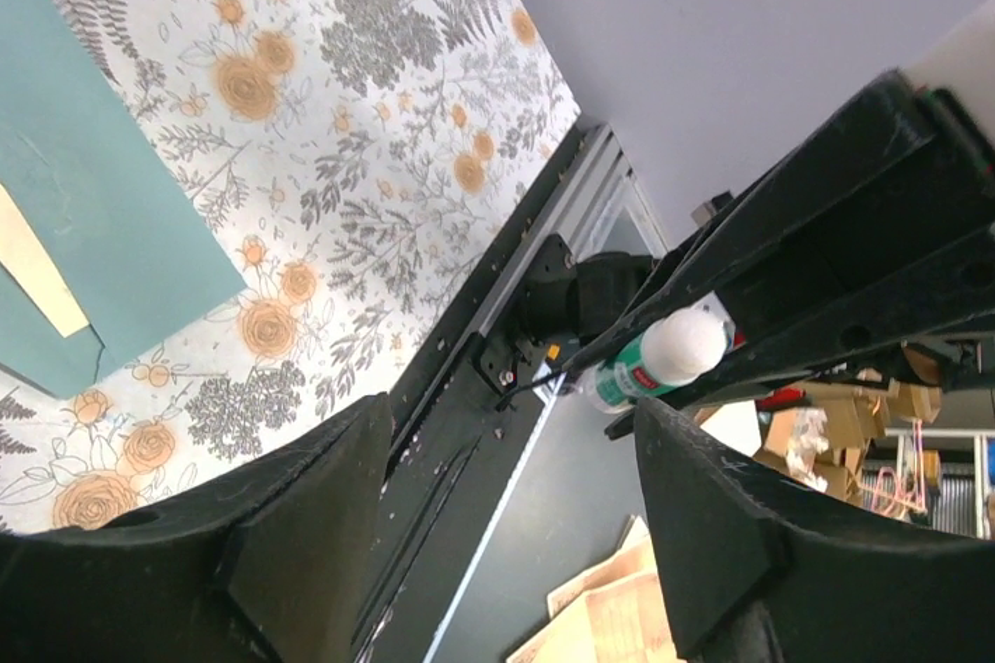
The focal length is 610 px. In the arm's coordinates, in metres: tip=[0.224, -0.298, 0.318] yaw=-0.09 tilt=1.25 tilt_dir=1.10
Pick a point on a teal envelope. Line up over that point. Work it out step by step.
Teal envelope: at (18, 96)
Spot straight below the gripper: (121, 436)
Gap right in the image ≈ -0.073 m
Gap up in the image ≈ 0.180 m
Image right, in the arm's axes = (cos(yaw), sin(yaw)) = (cos(-0.09), sin(-0.09)) = (0.996, -0.090)
Image up, in the arm's axes = (-sin(yaw), cos(yaw)) = (0.090, 0.996)
Move = gap right × image right + gap up × image up = -0.073 × (0.996, -0.090) + 0.180 × (0.090, 0.996) = (-0.057, 0.186) m
Target = tip + move = (0.224, -0.298) + (-0.057, 0.186) = (0.167, -0.112) m
Length of the move = √((-0.057)² + 0.186²) = 0.195 m
Lined up to begin with (within 0.02 m)? 0.195 ≥ 0.02, so no
